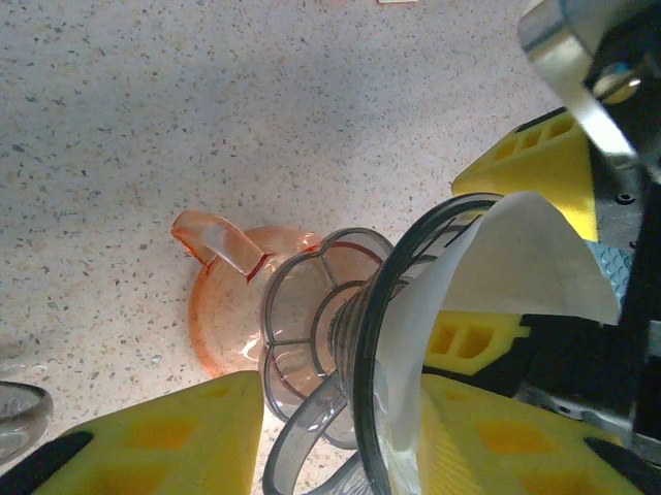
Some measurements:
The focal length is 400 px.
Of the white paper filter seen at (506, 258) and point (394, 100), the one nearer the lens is the white paper filter seen at (506, 258).
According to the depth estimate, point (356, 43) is 31.1 centimetres from the camera.
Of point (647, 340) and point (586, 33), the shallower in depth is point (586, 33).
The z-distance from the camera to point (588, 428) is 6.5 centimetres.
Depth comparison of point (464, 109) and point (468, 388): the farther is point (464, 109).
